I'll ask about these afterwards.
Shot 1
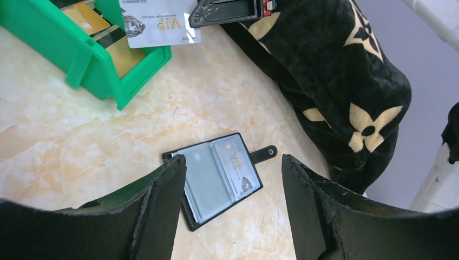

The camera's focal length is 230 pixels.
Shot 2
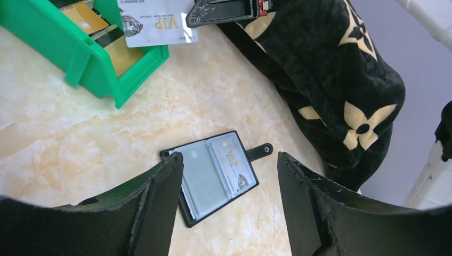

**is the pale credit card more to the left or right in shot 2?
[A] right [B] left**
[B]

